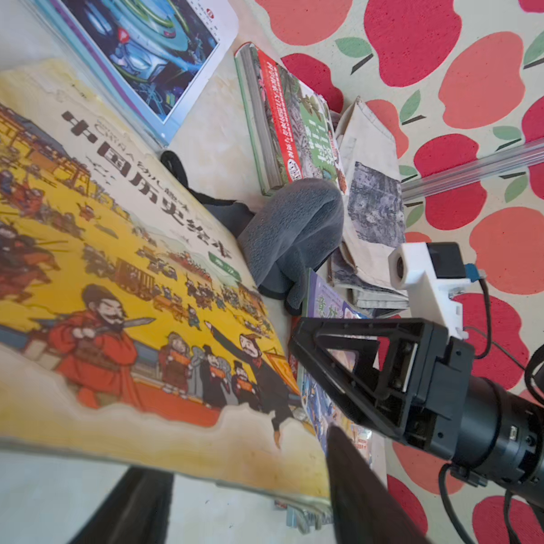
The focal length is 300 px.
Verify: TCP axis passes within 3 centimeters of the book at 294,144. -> No
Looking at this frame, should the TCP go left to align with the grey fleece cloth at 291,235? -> No
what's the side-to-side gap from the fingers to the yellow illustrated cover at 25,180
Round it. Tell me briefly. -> Best guess: 11 centimeters left.
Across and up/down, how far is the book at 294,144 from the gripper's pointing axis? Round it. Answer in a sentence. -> Move the gripper 6 centimeters right and 4 centimeters up.
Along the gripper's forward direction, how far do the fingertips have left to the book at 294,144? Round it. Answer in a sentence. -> That'd be 39 centimeters.
